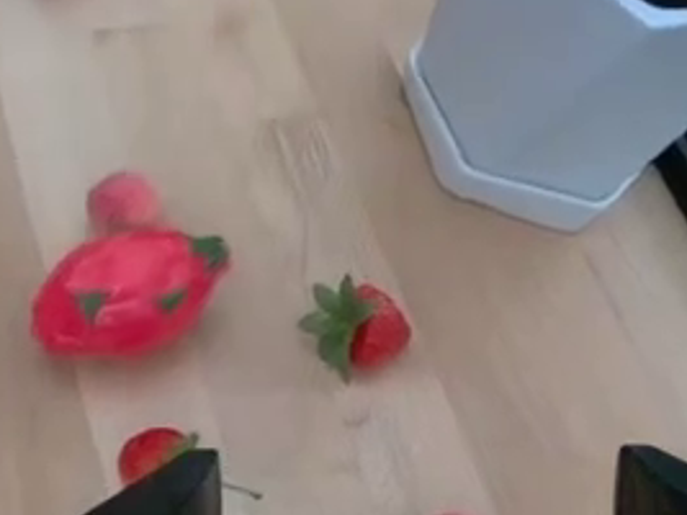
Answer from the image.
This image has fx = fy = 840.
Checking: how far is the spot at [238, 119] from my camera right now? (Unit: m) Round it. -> It's roughly 0.40 m from the lens.
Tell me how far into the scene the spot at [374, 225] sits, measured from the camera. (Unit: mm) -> It's roughly 382 mm from the lens.
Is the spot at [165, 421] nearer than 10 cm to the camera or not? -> no
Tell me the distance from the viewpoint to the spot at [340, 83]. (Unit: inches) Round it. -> The depth is 16 in.
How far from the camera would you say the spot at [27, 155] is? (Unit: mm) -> Somewhere near 363 mm.
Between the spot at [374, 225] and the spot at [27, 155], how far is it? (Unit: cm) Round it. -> About 15 cm.
